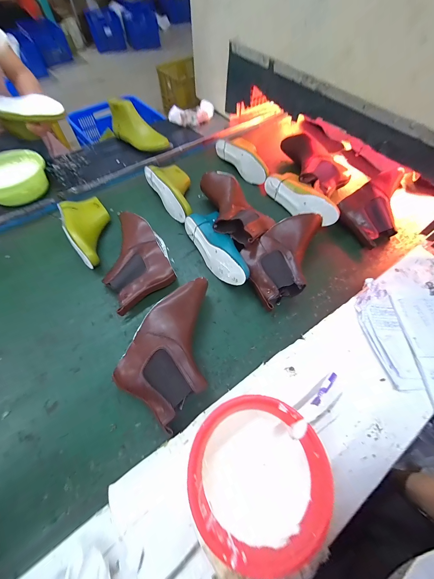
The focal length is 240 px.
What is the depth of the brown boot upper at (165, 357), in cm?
47.4
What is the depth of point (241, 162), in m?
0.781
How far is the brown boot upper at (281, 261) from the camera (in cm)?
58.9
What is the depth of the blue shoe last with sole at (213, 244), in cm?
60.8
